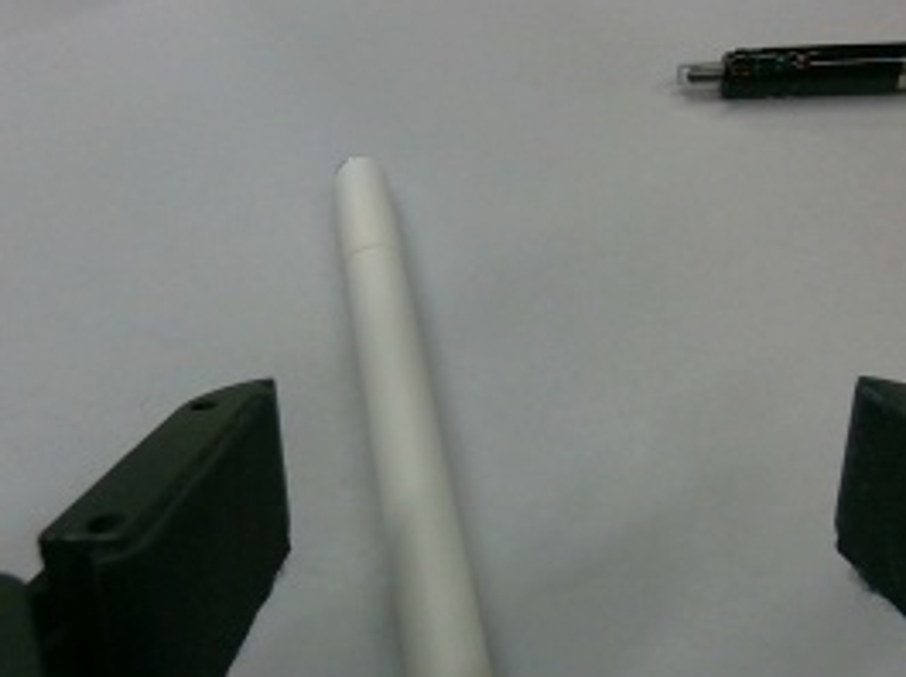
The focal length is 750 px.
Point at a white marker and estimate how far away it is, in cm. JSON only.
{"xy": [439, 617], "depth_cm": 12.0}
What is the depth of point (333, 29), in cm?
20.7
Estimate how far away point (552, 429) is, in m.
0.14
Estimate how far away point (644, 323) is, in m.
0.15
